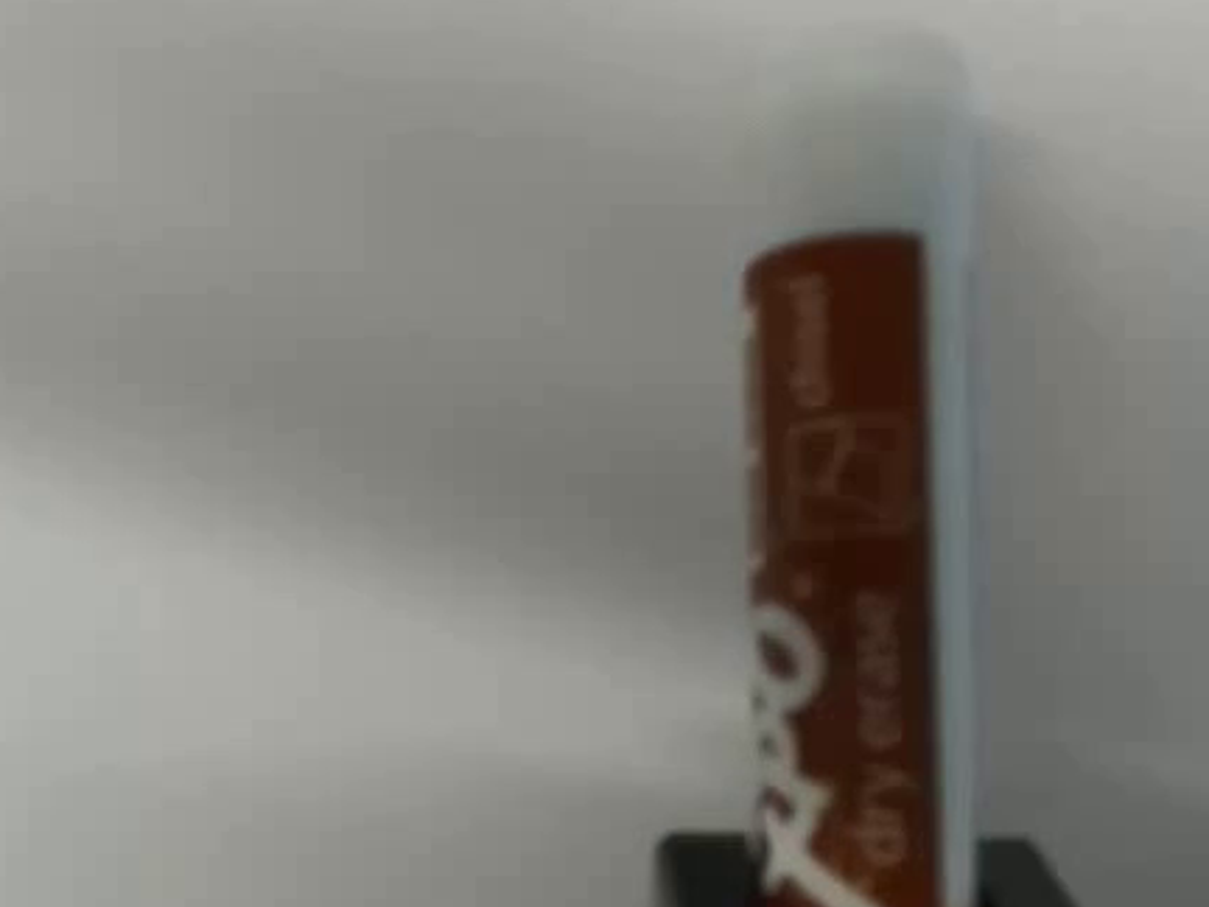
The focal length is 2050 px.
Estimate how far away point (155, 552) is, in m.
0.209
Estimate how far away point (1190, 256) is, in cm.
20.4
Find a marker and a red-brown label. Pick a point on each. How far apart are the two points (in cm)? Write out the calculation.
Marker: pixel (857, 289), depth ≈ 15.0 cm
Red-brown label: pixel (846, 550), depth ≈ 15.0 cm
Offset across the image ≈ 1.9 cm
Depth offset = 15.0 - 15.0 = 0.0 cm
Total distance = √(offset across the image² + depth offset²) = √(1.9² + 0.0²) = 1.9 cm
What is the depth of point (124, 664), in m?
0.215
